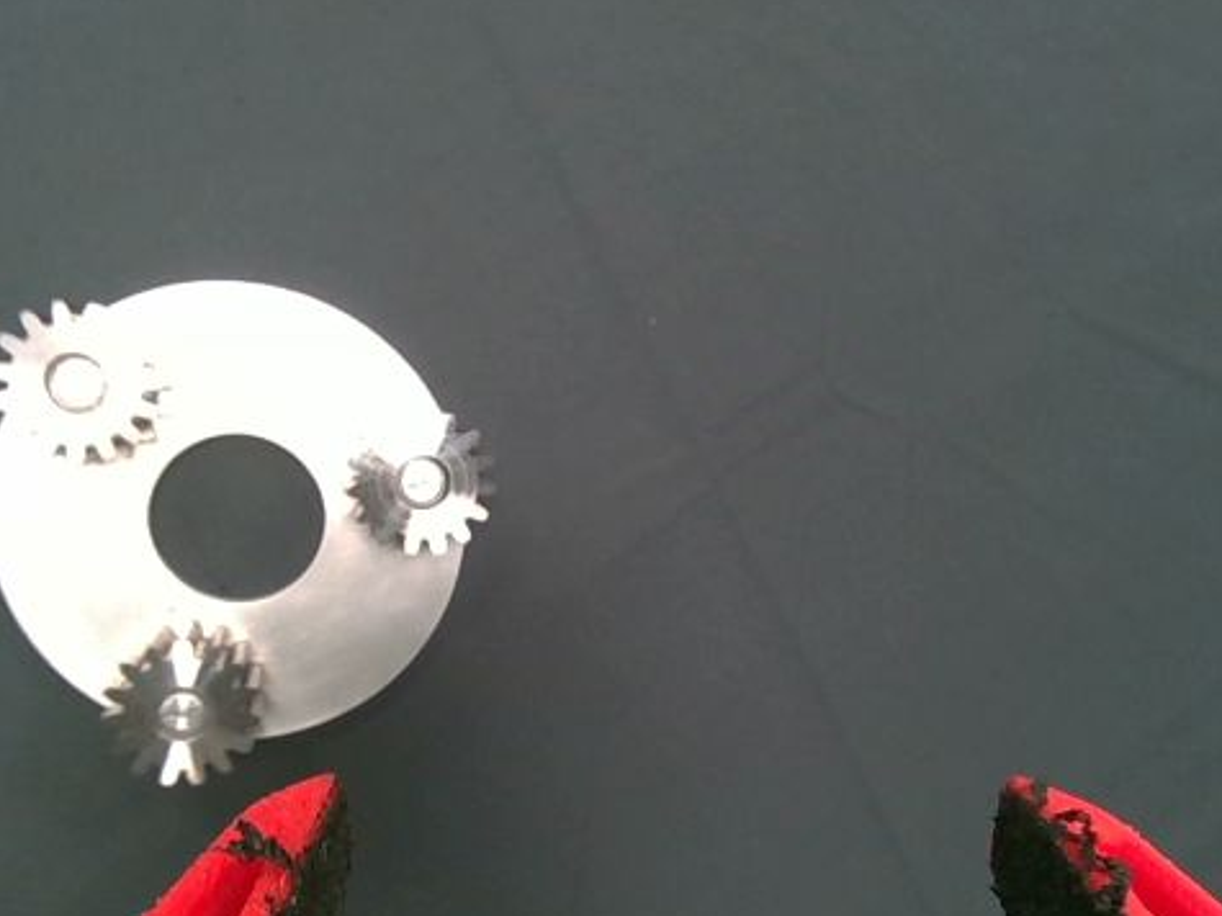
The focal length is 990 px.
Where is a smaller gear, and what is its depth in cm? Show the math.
Position in the image: (181, 708)
Edges: (109, 706), (255, 706)
Span in the image = 255 - 109 = 146 px
Real span ~ 4.0 cm
Distance from the camera = focal length * real span / span in the image = 990 * 4.0 / 146 = 27.1 cm
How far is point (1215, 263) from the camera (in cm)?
38.1
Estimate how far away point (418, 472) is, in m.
0.285
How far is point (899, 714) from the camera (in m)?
0.371
